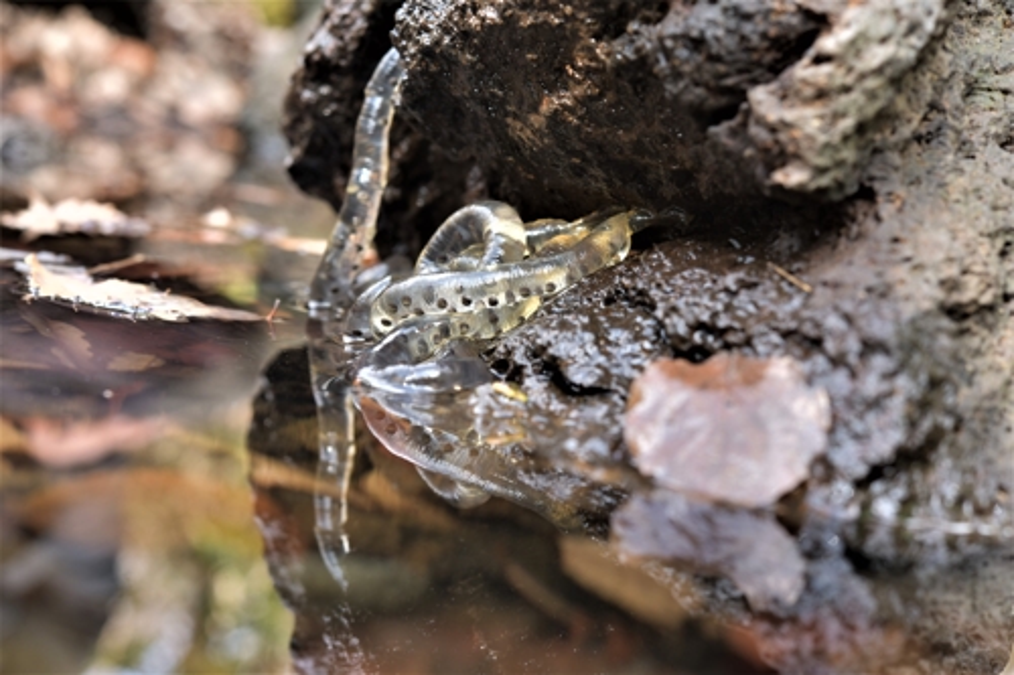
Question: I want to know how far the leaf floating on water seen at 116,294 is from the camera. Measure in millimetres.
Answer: 315mm

